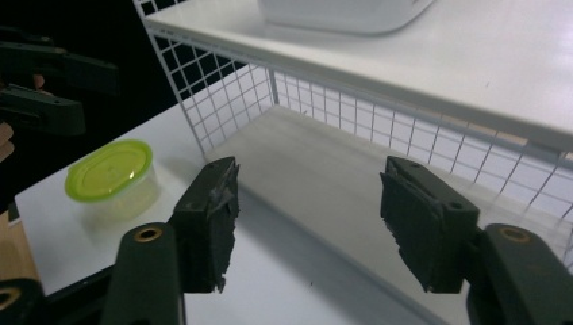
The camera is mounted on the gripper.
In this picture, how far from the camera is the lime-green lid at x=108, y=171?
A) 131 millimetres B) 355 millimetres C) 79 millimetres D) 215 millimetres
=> B
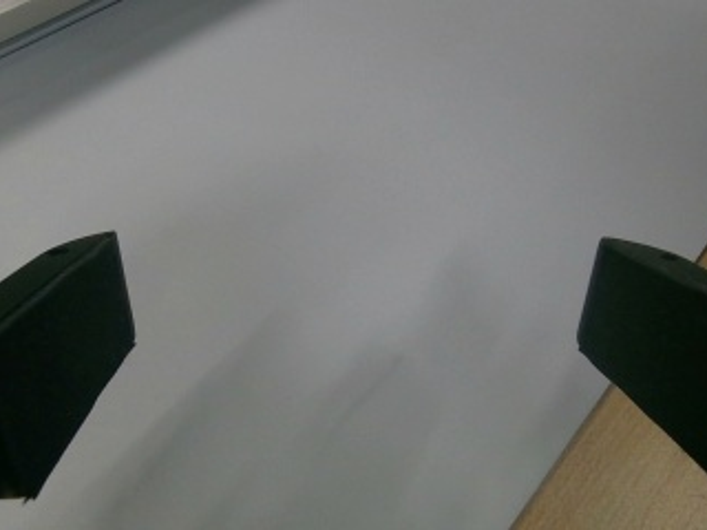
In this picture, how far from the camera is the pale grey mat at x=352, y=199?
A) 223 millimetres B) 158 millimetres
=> B
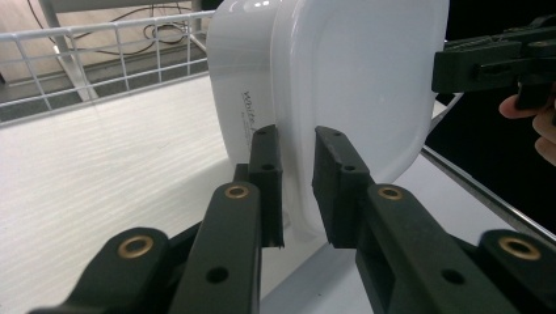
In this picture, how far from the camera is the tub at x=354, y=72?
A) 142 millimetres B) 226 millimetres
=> A
